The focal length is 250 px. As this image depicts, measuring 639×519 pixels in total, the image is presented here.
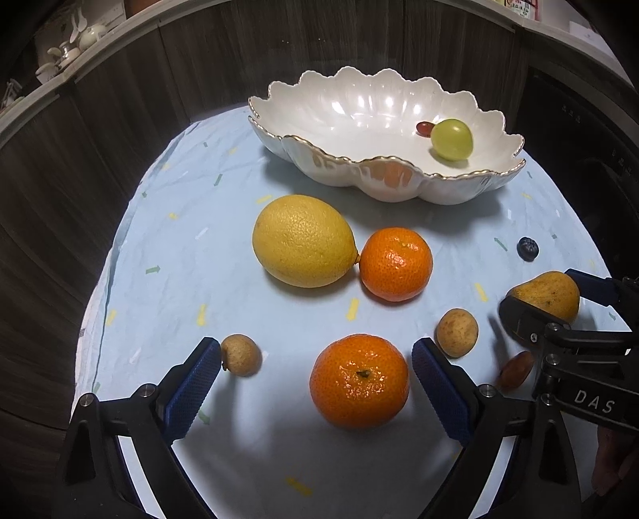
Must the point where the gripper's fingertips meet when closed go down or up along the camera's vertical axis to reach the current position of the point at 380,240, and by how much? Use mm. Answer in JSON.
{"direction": "up", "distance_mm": 53}

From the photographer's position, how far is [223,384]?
0.410ft

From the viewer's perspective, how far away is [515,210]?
186 millimetres

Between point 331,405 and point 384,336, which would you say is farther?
point 384,336

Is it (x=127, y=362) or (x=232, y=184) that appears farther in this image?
(x=232, y=184)

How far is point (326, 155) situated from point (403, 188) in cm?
5.3

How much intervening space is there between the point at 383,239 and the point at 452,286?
0.211ft

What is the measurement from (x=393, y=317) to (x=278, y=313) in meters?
0.07

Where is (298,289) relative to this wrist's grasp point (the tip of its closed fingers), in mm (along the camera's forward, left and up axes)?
(27, 11, 24)

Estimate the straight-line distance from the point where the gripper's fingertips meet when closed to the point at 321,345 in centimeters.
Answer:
1.0

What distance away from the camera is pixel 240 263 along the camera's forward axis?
0.17m

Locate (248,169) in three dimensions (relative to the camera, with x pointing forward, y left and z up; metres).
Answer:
(0.233, 0.071, 0.107)

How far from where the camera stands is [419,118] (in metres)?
0.27

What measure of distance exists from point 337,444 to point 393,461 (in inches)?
1.29

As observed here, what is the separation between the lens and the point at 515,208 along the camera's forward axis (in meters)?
0.19

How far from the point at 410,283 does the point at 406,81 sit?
323 millimetres

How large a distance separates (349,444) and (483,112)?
0.36 meters

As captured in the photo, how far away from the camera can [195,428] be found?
11.0 centimetres

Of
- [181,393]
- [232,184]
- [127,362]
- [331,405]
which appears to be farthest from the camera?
[232,184]

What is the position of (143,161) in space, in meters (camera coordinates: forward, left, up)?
(0.600, 0.574, 0.365)

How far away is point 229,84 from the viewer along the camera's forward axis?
1.510 feet

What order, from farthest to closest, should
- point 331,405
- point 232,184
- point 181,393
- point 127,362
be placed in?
point 232,184 > point 127,362 > point 331,405 > point 181,393

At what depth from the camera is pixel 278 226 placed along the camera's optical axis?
0.410 feet

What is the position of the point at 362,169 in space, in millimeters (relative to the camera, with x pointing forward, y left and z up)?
(139, -28, 63)

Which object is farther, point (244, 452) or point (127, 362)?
point (127, 362)

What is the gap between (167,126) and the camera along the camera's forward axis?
0.52 meters

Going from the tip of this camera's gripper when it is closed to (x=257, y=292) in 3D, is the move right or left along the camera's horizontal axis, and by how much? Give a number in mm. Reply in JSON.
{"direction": "left", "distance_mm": 38}
